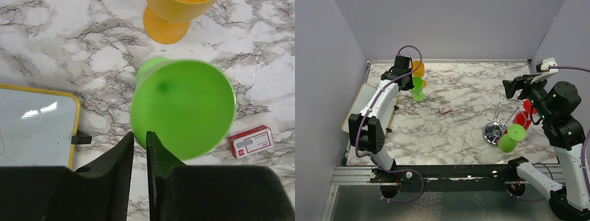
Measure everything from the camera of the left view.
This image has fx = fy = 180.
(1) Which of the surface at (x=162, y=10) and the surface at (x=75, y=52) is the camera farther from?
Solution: the surface at (x=75, y=52)
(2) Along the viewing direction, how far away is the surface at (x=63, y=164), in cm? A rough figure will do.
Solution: about 28cm
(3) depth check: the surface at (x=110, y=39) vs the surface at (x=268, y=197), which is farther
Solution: the surface at (x=110, y=39)
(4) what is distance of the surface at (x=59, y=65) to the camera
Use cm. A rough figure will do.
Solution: about 29cm
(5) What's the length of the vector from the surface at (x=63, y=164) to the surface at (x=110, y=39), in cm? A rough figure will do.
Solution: about 21cm
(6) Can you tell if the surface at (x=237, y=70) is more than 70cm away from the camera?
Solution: no
